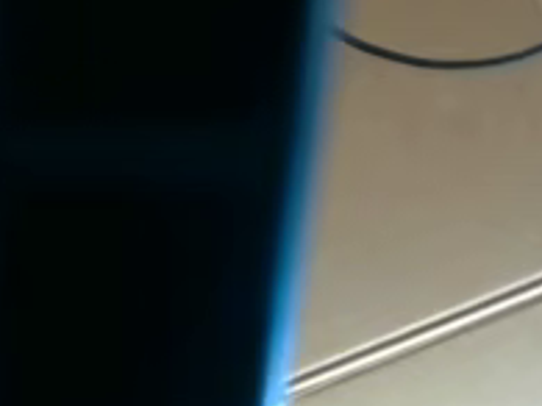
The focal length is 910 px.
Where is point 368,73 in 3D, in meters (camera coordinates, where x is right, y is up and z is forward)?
(0.089, 0.123, 0.914)

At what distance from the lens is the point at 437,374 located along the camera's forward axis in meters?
0.974

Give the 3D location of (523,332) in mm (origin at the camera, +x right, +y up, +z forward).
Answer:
(250, -133, 956)

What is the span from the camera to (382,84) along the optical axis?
915 millimetres

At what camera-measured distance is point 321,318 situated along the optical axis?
971 millimetres

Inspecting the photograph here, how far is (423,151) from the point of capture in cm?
92.6

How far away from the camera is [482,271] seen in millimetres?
946

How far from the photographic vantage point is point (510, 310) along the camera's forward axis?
3.125 ft

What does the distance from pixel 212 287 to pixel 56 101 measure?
0.012m

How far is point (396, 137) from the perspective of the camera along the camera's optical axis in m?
0.924

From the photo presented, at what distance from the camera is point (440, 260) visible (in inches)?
37.27

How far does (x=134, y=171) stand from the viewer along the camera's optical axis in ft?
0.138

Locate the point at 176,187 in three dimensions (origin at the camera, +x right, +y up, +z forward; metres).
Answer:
(-0.005, 0.001, 0.043)
